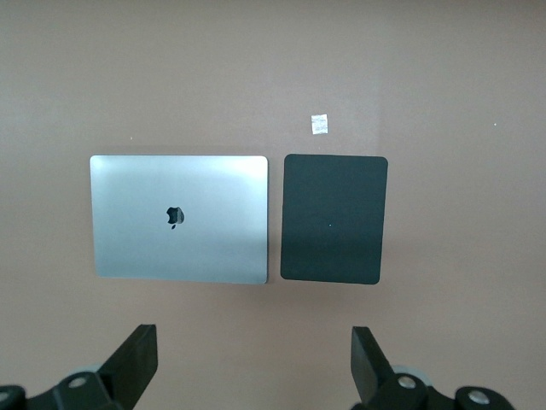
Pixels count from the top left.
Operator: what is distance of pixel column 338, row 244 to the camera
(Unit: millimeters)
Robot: 538 millimeters
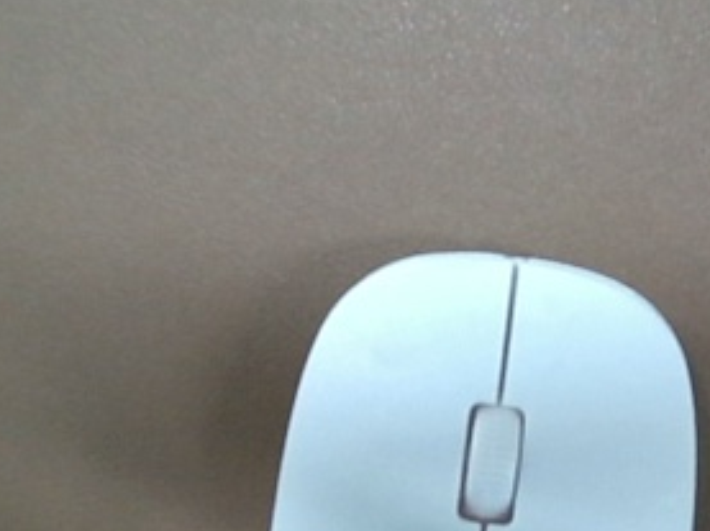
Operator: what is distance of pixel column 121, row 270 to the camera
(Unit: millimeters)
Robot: 161 millimeters
